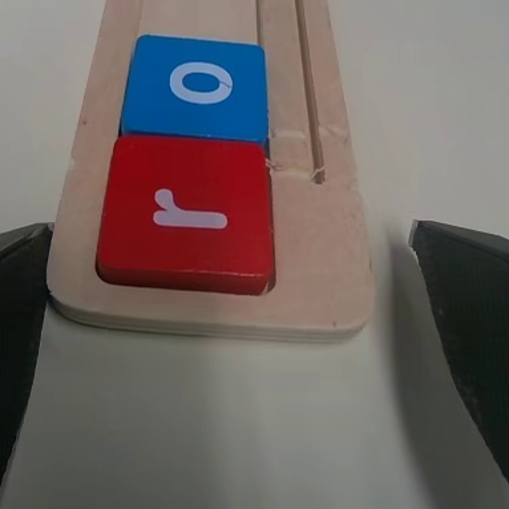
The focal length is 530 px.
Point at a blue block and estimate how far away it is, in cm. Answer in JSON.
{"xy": [190, 87], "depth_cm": 11.6}
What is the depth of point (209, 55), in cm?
12.3
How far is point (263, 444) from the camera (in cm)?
8.6
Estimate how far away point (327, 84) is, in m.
0.13
